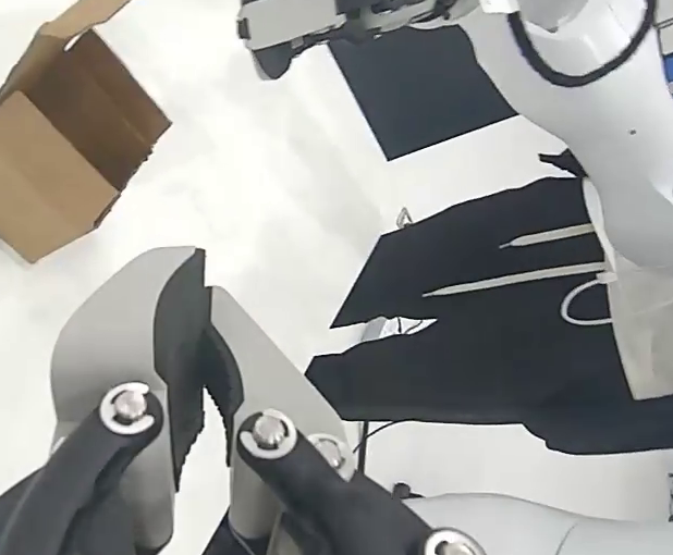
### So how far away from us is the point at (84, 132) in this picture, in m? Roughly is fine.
0.31 m

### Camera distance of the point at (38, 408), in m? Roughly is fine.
0.30 m

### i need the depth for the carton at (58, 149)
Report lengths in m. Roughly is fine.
0.23 m

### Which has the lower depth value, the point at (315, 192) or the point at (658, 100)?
the point at (658, 100)

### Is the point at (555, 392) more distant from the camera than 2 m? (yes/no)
no

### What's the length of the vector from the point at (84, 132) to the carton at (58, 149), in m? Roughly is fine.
0.09 m

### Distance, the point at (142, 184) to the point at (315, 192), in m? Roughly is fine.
0.24 m

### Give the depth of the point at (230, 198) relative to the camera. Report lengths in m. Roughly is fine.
0.49 m

